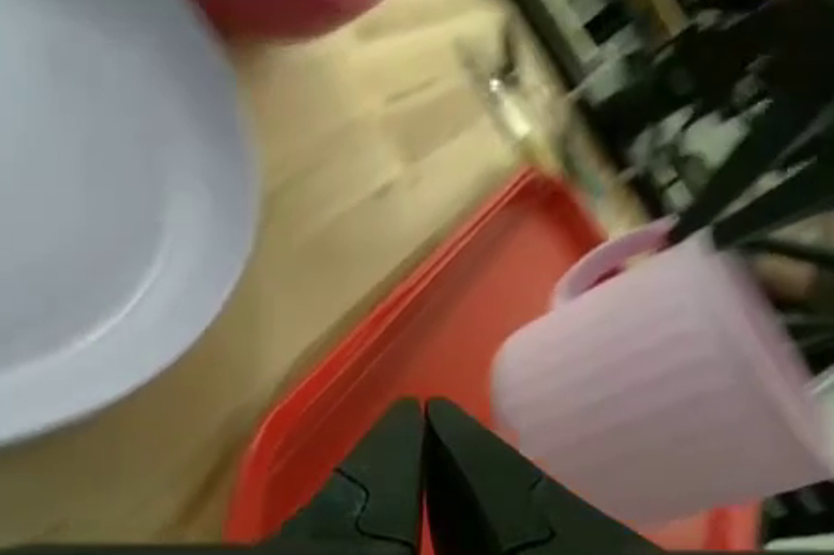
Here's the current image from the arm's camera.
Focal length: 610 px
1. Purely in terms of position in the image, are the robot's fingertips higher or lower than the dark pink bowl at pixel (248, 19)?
Lower
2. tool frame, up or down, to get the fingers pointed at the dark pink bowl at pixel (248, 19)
Up
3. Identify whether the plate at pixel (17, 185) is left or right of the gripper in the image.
Left
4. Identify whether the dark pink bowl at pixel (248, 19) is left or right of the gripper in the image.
Left
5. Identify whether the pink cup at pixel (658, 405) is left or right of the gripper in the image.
Right
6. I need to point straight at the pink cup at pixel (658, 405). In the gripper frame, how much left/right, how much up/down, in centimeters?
Right 7.5 cm, down 3.0 cm
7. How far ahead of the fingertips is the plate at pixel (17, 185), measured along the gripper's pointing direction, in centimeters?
12.9 cm
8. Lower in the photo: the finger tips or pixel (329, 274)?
The finger tips
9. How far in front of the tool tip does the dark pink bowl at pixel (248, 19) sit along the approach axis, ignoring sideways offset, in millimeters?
223 mm
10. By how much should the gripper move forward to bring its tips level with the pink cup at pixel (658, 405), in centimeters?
6.6 cm
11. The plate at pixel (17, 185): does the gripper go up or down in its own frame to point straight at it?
Up
